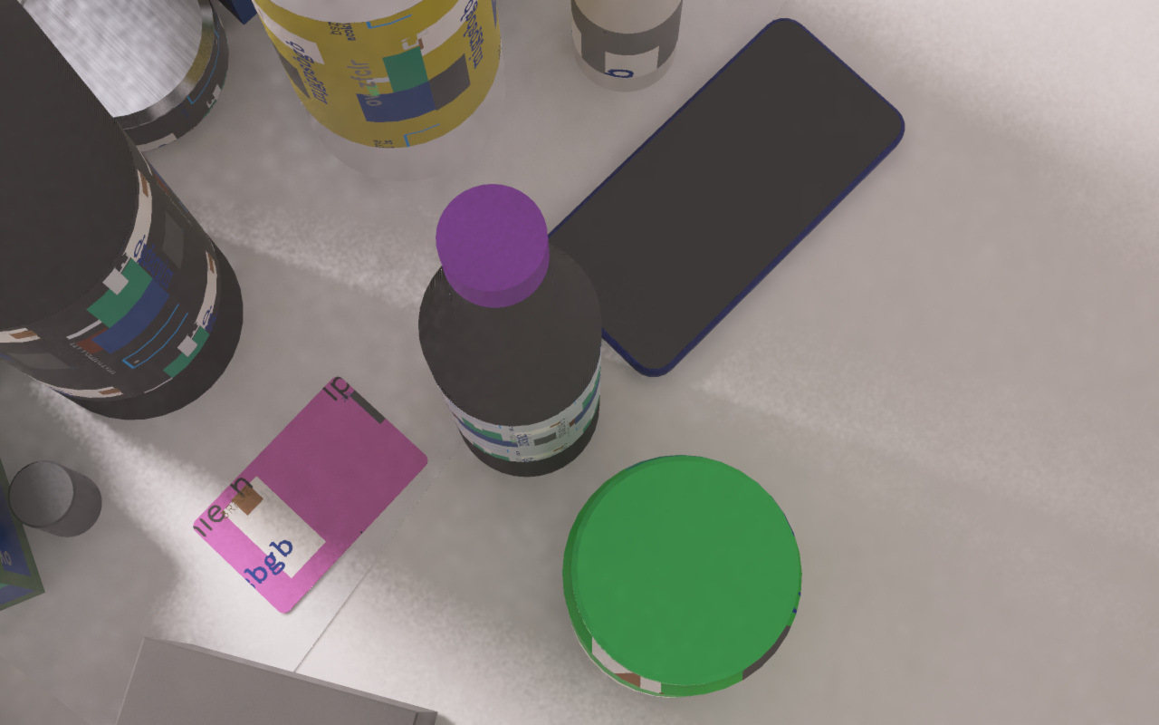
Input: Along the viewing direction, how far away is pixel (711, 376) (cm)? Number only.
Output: 63.6
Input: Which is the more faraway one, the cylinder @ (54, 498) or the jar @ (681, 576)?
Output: cylinder
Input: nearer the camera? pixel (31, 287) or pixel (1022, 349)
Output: pixel (31, 287)
